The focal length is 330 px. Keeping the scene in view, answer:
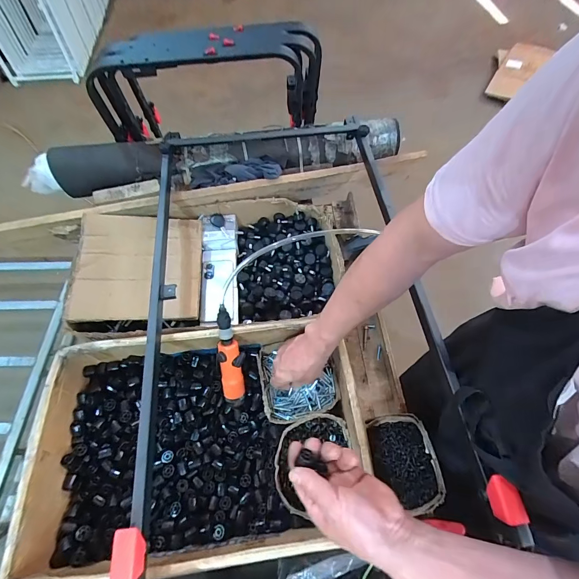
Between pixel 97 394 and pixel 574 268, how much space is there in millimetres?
728

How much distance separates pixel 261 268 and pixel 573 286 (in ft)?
2.05

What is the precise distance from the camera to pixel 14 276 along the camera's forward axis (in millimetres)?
1678

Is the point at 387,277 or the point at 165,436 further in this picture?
the point at 165,436

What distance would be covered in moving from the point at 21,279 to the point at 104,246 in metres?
1.37

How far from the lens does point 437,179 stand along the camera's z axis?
14.06 inches

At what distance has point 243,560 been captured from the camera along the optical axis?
0.44m

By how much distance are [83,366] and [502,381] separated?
2.313 feet

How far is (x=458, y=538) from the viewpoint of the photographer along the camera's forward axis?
34.8 centimetres

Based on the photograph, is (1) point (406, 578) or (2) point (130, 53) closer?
(1) point (406, 578)

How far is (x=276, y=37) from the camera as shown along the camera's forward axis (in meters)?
0.81

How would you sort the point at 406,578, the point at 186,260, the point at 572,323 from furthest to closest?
the point at 186,260 > the point at 406,578 > the point at 572,323

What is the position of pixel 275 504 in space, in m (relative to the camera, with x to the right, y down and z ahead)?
(-0.025, 0.382, 0.583)

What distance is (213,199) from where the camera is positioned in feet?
2.65

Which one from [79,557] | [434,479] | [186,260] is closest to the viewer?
[79,557]

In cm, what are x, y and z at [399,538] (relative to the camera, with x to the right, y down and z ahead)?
(11.8, 26.6, 35.2)

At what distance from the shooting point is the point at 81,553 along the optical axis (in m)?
0.51

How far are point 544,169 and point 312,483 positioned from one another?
39.0 centimetres

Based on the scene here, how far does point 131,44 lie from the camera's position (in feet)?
2.50

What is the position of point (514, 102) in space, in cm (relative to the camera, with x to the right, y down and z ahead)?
(18.4, -15.3, 27.0)

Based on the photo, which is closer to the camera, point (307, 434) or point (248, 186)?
point (307, 434)

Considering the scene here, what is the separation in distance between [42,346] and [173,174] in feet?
3.21

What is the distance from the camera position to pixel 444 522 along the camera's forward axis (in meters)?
0.59
